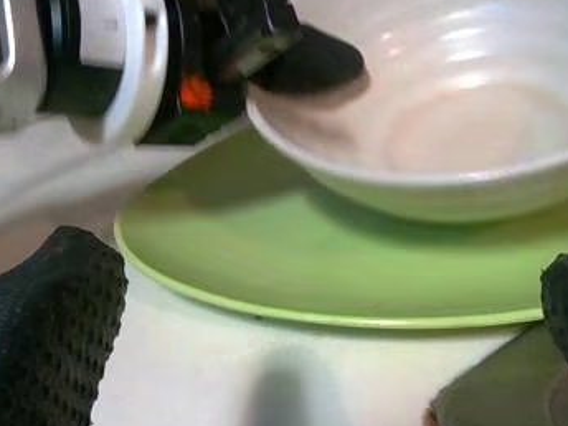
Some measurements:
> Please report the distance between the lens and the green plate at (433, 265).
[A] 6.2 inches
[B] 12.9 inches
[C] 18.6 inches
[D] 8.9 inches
D
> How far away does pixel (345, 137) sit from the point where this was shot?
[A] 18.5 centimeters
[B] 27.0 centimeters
B
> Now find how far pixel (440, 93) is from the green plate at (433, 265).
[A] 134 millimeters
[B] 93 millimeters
B
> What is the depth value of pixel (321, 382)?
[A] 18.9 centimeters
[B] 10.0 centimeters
A
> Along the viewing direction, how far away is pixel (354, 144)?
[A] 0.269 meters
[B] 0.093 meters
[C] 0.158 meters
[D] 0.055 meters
A
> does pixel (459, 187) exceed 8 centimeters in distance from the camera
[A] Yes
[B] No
A
